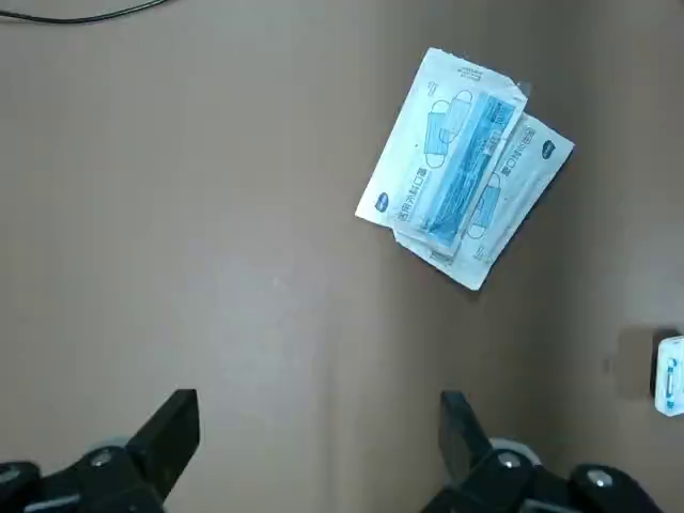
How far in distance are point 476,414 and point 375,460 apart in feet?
0.54

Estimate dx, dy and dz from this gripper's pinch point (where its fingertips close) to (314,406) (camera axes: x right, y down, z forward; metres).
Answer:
(-0.035, 0.163, 0.456)

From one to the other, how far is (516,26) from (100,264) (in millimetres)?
668

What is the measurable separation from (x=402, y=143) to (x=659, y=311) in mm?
450

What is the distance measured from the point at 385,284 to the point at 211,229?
0.26 m

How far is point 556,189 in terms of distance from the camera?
58.2cm

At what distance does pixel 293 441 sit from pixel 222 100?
1.646 ft

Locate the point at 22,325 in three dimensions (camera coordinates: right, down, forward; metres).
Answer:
(-0.467, 0.092, 0.597)

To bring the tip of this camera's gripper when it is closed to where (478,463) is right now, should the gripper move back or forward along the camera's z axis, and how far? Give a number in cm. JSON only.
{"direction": "back", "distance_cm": 5.4}

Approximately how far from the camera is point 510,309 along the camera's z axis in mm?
599

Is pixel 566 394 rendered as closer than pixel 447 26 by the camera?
No

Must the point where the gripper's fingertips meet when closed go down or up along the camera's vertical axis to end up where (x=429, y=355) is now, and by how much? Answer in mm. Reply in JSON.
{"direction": "down", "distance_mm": 85}

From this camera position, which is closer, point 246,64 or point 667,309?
point 246,64

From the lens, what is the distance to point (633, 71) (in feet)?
1.86

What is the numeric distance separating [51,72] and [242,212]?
320mm

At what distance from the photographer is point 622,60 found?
0.56 m

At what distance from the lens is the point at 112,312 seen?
59.6cm

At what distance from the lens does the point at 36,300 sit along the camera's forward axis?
59.4cm

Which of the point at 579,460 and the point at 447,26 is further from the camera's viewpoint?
the point at 579,460

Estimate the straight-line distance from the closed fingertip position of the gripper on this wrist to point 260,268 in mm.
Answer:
451

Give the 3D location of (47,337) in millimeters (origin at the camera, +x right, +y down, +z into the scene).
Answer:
(-432, 109, 599)

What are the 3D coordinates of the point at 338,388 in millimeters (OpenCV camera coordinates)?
(-8, 185, 609)

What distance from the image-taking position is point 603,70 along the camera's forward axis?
0.57 metres

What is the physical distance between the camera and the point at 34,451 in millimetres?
616

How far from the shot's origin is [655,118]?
0.57 m
